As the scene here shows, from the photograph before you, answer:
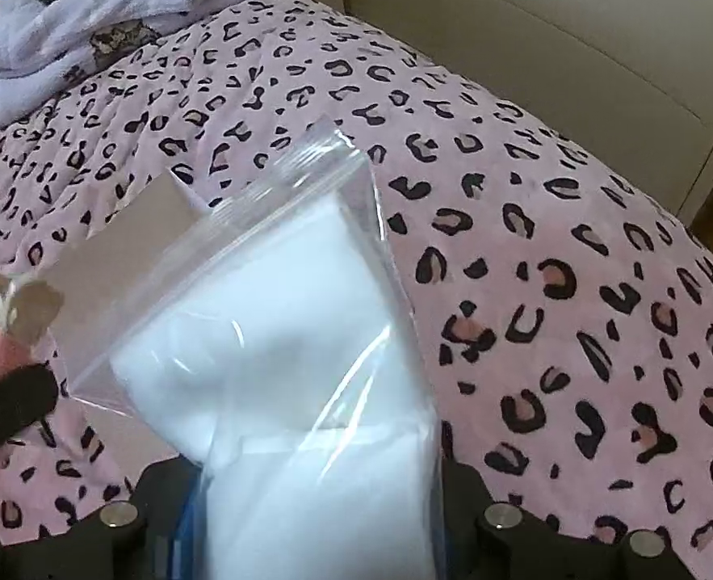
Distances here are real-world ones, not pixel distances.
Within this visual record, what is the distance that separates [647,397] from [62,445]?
1.652ft

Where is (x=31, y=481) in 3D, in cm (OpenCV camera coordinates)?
(-28.1, 17.1, 34.5)

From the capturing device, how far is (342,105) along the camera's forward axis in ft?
1.800

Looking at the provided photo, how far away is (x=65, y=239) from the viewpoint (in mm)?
489

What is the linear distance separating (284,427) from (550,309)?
1.110 ft

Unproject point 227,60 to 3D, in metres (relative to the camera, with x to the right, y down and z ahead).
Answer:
(-0.181, -0.331, 0.644)

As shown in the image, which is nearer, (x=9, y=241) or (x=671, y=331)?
(x=671, y=331)

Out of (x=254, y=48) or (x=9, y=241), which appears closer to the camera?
(x=9, y=241)

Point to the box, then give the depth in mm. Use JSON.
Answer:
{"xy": [149, 222], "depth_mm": 267}

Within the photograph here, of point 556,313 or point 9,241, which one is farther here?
point 9,241

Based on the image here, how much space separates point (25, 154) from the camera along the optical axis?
0.621 m

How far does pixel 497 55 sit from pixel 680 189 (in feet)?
1.845

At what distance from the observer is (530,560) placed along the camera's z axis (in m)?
0.066

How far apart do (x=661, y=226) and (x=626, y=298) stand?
110mm

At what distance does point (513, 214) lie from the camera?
432 millimetres

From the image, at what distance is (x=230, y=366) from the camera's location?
0.303 feet

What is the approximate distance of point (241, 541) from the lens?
7.9 centimetres

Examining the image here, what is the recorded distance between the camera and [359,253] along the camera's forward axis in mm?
94
